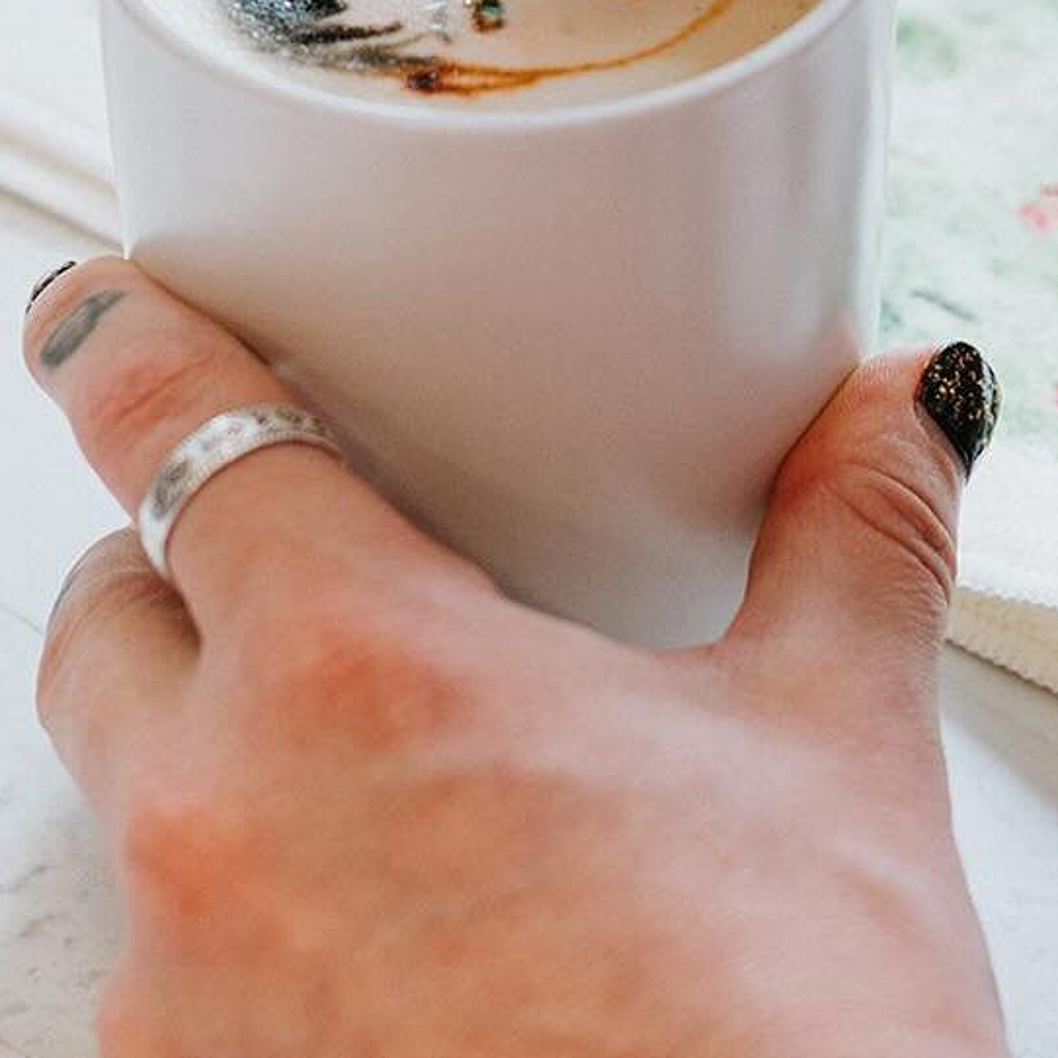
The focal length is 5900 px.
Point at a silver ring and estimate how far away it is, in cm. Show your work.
Position in the image: (217, 455)
Edge pixels: (133, 522), (303, 406)
Apparent size = sqrt((303 - 133)^2 + (522 - 406)^2) = 206 px
Actual size ≈ 2.2 cm
Distance from the camera = focal length * actual size / apparent size = 5900 * 2.2 / 206 = 63.0 cm
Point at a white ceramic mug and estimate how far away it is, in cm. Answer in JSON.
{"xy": [520, 223], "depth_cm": 60.3}
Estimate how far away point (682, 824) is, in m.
0.595
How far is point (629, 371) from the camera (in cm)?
62.0
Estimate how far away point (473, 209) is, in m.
0.602
